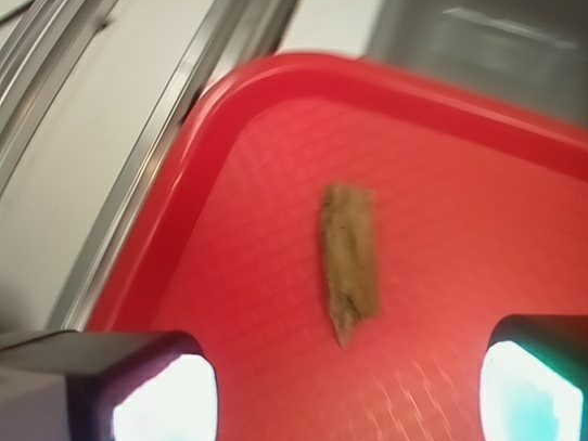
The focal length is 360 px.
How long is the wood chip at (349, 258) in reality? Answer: Approximately 6.4cm.
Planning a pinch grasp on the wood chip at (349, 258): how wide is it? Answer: Approximately 2.3cm.
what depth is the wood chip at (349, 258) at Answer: Approximately 15.6cm.
